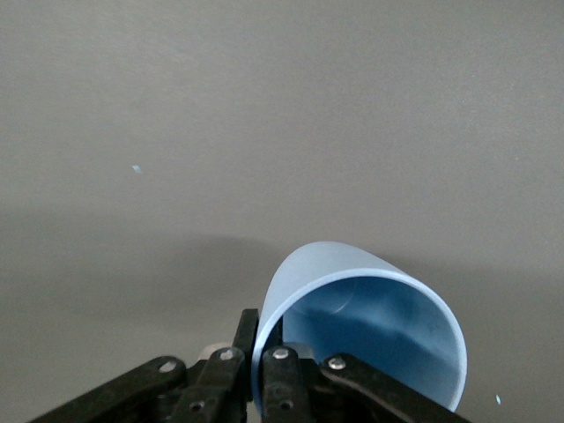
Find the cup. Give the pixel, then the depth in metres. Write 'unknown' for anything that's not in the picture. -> (370, 309), 0.204 meters
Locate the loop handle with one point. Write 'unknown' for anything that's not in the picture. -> unknown
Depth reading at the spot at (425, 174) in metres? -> 0.300
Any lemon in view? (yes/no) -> no
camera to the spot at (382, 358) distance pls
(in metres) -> 0.175
